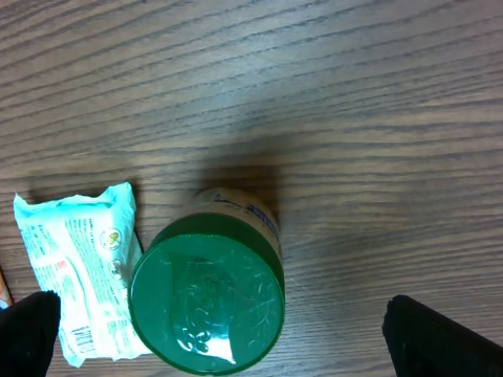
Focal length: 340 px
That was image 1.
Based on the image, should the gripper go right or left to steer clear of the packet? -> right
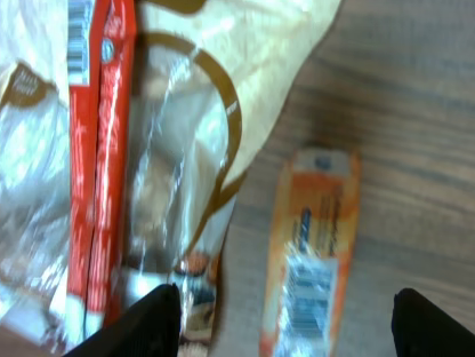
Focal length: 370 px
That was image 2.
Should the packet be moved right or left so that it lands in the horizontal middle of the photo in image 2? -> left
